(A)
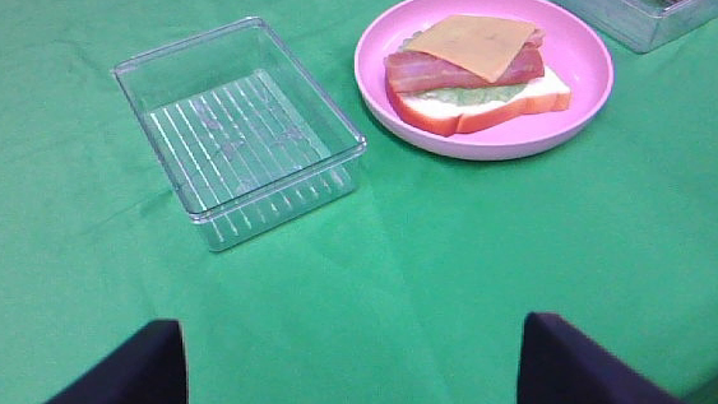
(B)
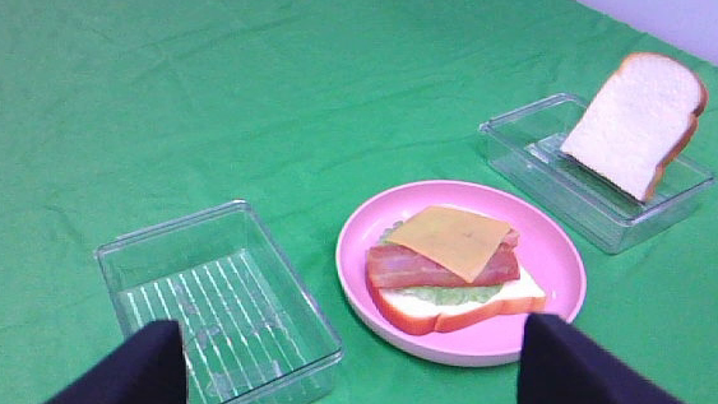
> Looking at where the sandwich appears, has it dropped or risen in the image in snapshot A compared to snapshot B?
risen
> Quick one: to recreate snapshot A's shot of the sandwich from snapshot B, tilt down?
yes
